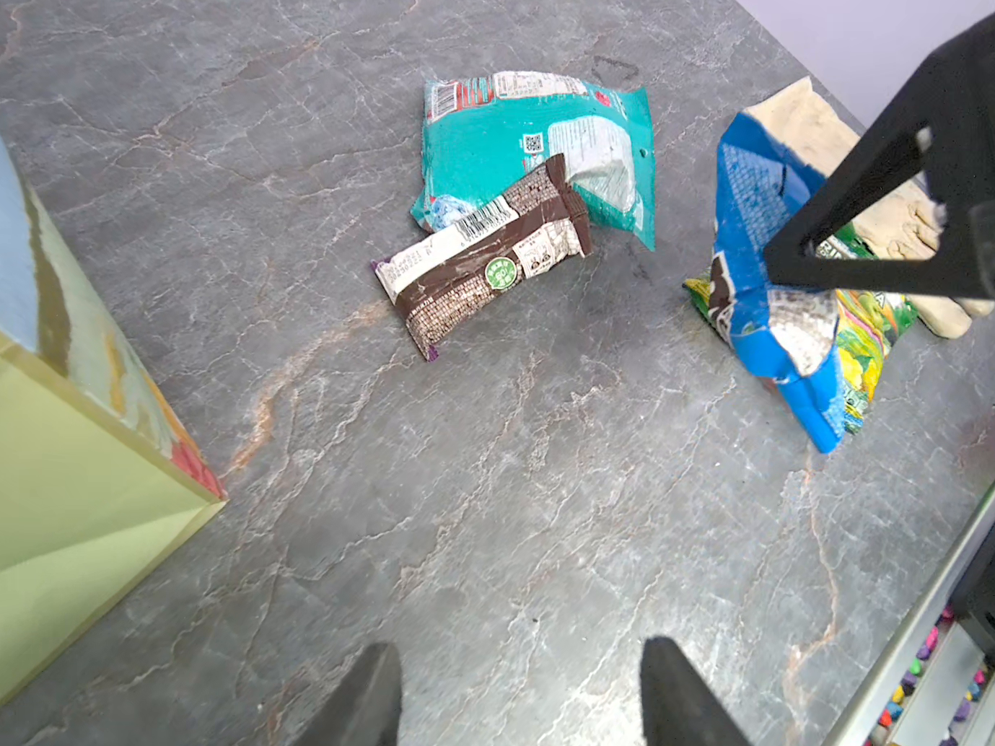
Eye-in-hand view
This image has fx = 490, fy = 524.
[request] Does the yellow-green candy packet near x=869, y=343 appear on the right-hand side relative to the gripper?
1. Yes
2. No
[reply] 1
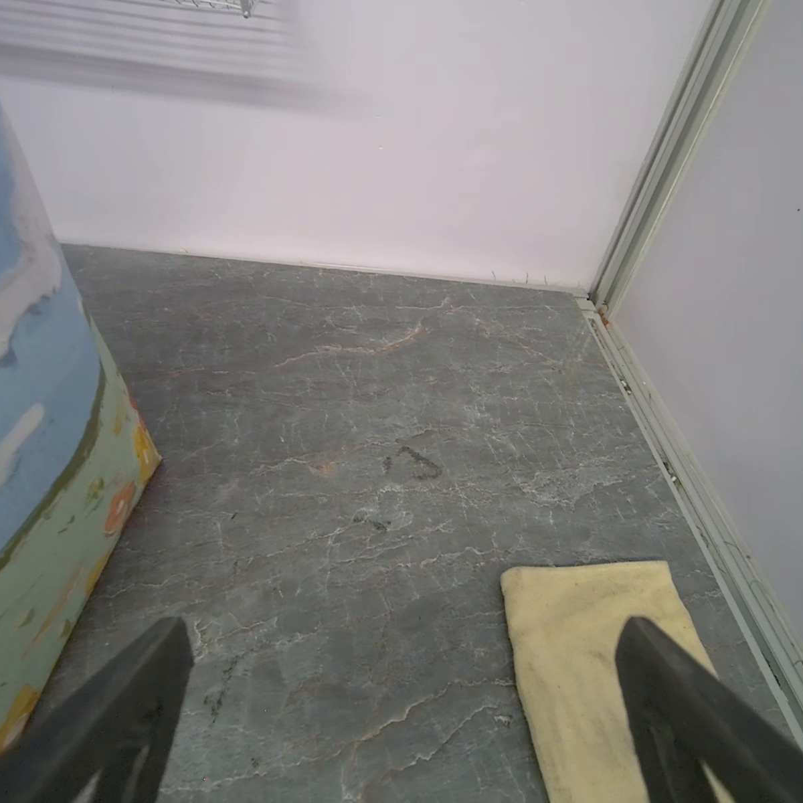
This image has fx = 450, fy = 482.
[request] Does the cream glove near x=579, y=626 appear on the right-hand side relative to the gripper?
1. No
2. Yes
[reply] 2
